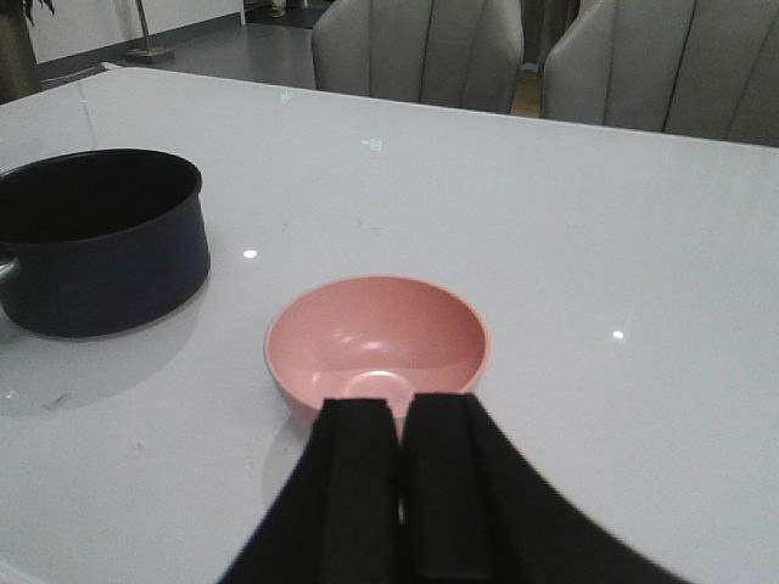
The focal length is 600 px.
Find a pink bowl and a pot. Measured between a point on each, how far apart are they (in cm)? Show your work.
Pink bowl: pixel (391, 337), depth ~ 42.2 cm
Pot: pixel (104, 248), depth ~ 40.8 cm
Difference across the image ~ 20.4 cm
Depth difference = 42.2 - 40.8 = 1.4 cm
Distance = sqrt(difference across the image**2 + depth difference**2) = sqrt(20.4**2 + 1.4**2) = 20.4 cm
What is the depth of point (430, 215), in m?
0.622
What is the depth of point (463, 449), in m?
0.100
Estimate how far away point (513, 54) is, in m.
1.195
